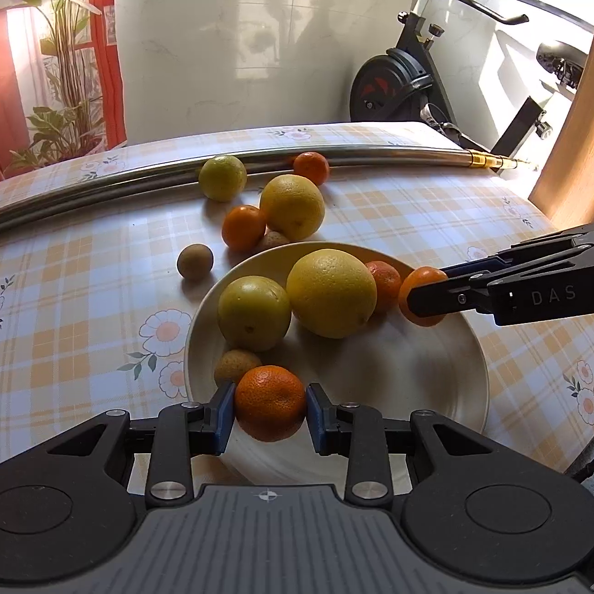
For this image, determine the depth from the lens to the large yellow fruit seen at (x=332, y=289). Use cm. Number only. 20.2
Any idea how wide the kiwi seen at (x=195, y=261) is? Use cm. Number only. 2.7
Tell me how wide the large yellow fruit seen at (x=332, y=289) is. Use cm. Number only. 5.6
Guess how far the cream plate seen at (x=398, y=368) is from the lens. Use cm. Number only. 22.4
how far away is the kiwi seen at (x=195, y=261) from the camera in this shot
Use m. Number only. 0.253
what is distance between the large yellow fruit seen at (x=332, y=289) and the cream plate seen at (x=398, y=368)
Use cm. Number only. 7.7
